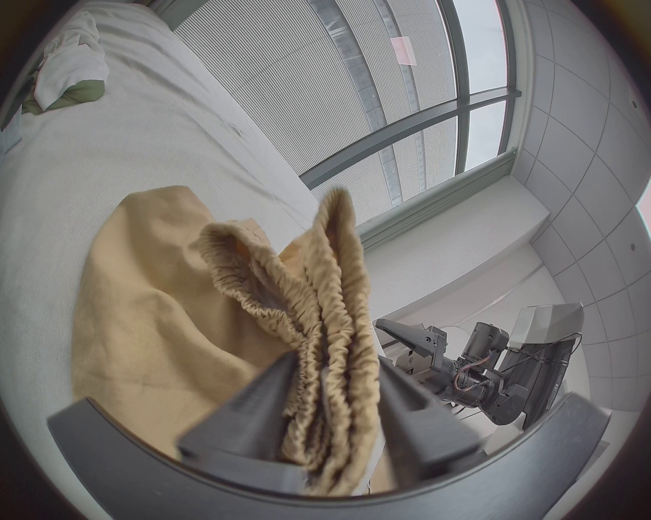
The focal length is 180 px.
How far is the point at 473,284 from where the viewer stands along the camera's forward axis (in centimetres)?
194.2

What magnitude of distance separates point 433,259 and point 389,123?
1432 mm

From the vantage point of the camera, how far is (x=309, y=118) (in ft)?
3.166

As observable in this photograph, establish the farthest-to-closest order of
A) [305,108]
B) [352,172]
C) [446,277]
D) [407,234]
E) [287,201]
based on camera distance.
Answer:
[407,234] > [446,277] > [352,172] > [305,108] > [287,201]

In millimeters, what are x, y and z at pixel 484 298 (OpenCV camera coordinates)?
(2159, 518, 1841)

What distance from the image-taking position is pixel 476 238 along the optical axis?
1.624m

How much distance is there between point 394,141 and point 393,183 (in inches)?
17.10

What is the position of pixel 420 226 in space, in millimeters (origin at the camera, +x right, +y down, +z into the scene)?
(1120, -389, 1873)

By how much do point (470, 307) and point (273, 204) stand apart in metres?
2.709

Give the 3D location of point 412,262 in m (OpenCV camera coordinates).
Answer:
(0.970, 0.025, 1.823)

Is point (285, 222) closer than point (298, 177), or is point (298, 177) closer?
point (285, 222)

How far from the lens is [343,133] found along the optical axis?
112.2 centimetres

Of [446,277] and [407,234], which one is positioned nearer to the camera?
[446,277]

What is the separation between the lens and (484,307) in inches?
72.10

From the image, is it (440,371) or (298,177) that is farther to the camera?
(298,177)

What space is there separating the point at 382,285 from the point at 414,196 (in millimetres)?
1013

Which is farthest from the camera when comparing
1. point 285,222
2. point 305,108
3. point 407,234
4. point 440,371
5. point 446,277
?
point 407,234

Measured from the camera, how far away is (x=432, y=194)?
1604 mm

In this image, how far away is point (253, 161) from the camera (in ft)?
1.544

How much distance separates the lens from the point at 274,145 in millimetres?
1035

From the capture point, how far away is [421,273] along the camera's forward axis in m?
1.770

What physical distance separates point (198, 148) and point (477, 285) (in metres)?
2.904

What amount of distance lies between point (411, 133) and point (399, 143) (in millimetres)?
124
